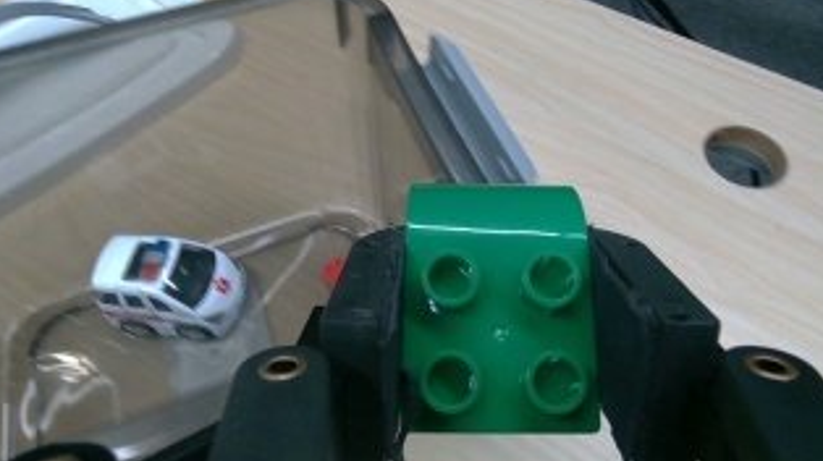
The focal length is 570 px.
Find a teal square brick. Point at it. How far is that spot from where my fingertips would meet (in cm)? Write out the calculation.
Where the fingertips would meet: pixel (489, 268), depth ≈ 11.2 cm
Teal square brick: pixel (496, 273), depth ≈ 9.6 cm
Forward = object depth − fingertip depth = 9.6 − 11.2 = -1.6 cm
Right of the fingertips ≈ 0.0 cm
Down from the fingertips ≈ 0.0 cm
Straight-line distance = √(forward² + right² + down²) = √((-1.6)² + 0.0² + 0.0²) = 1.6 cm
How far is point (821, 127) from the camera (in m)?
0.361
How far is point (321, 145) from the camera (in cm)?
29.7
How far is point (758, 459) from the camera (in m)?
0.058
